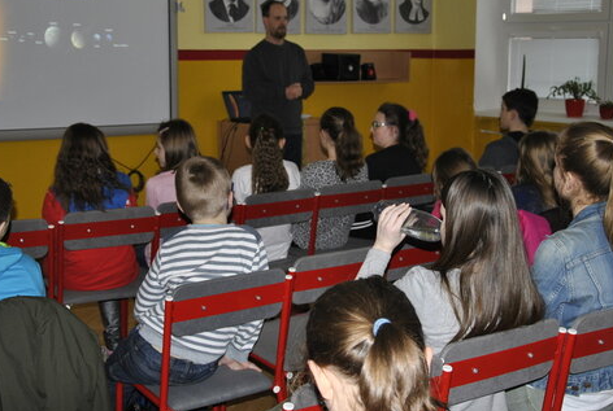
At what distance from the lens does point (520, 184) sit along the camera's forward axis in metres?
3.32

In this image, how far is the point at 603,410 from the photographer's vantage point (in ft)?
7.25

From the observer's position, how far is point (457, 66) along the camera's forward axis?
24.4 ft

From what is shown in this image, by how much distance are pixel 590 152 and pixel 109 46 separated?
4.45 meters

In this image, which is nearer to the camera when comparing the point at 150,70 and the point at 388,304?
the point at 388,304

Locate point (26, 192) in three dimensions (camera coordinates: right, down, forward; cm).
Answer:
(-204, -9, 574)

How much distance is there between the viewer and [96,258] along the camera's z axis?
3267mm

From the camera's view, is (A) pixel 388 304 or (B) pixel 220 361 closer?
(A) pixel 388 304

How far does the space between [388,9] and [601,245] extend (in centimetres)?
537

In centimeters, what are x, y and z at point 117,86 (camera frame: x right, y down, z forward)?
(-145, -92, 603)

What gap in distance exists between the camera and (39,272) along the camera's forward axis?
6.91ft

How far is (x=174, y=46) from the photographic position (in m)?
6.14

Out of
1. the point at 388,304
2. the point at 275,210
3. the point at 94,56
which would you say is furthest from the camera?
the point at 94,56

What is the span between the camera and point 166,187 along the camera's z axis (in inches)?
146

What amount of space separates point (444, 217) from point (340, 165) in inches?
79.4

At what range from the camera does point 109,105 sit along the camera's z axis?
6.01 m

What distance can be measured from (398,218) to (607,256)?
58 centimetres

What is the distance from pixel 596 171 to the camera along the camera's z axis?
7.41 feet

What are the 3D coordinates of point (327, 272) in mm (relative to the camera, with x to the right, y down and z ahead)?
(68, 214, 2504)

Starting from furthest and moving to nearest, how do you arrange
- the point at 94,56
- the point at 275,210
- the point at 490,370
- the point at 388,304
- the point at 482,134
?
the point at 482,134 > the point at 94,56 > the point at 275,210 > the point at 490,370 > the point at 388,304

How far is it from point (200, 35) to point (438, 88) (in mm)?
2508

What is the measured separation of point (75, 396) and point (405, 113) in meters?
2.81

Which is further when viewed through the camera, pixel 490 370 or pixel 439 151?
pixel 439 151
